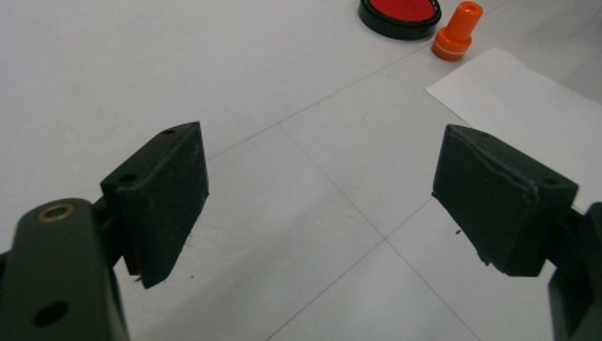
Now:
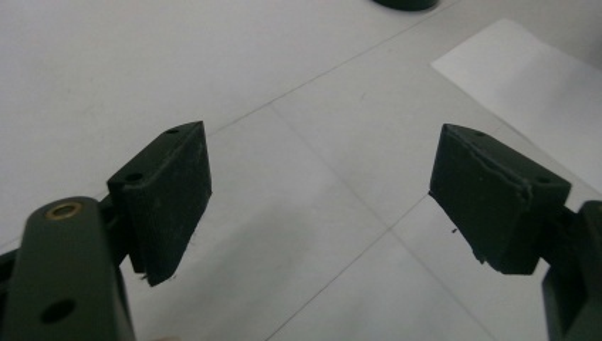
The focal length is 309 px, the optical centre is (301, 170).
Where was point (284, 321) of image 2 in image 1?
[288, 319]
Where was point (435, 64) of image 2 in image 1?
[430, 89]
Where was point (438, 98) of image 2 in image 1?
[432, 120]
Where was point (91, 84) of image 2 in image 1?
[119, 104]
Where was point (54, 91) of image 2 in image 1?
[87, 110]
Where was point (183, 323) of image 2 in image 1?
[198, 318]
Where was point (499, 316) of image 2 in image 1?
[485, 320]
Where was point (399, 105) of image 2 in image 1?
[396, 126]
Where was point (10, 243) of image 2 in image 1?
hidden
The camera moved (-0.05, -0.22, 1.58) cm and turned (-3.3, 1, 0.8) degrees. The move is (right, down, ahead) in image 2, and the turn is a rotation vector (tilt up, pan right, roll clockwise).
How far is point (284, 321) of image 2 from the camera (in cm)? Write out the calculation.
In image 1: (288, 319)
Lens distortion: small
Without the rotation = (288, 319) rotated by (3.3, -1, -0.8) degrees = (285, 298)
Parallax in y = 298 - 321 = -23 px
Pixels from centre = 298 - 170 = 128 px
Depth = (focal length * move down - pixels from centre * move ahead) / parallax = (309 * (-0.22) - 128 * 1.58) / (-23) = (-67.98 - 202.24) / (-23) = -270.22 / (-23) = 11.7 cm
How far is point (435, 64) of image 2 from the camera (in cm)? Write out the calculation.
In image 1: (430, 89)
Lens distortion: small
Without the rotation = (430, 89) rotated by (3.3, -1, -0.8) degrees = (425, 69)
Parallax in x = 425 - 435 = -10 px
Pixels from centre = 425 - 301 = 124 px
Depth = (focal length * move right - pixels from centre * move ahead) / parallax = (309 * (-0.05) - 124 * 1.58) / (-10) = (-15.45 - 195.92) / (-10) = -211.37 / (-10) = 21.1 cm
